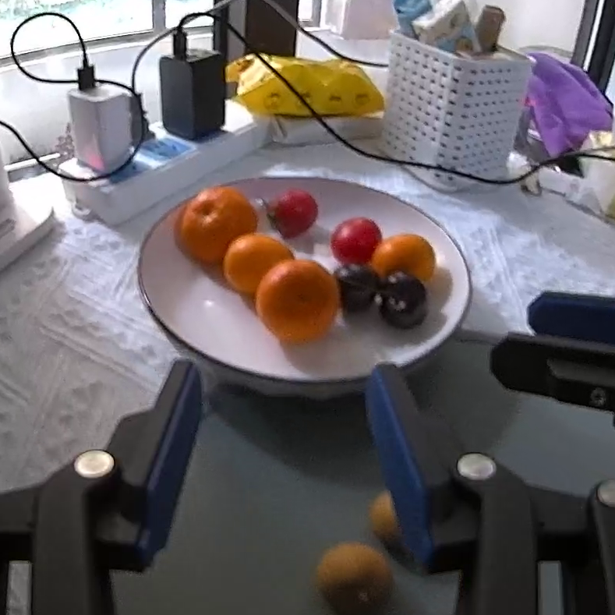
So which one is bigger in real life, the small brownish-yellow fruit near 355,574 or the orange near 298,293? The orange
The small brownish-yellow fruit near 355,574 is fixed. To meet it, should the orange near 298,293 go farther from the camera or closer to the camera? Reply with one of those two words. Closer
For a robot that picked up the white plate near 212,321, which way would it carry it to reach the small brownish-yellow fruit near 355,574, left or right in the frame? Right
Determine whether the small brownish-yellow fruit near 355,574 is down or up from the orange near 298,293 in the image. Down
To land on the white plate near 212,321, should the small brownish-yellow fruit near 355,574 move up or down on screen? Up
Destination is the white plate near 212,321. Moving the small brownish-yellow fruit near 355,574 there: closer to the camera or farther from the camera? Farther
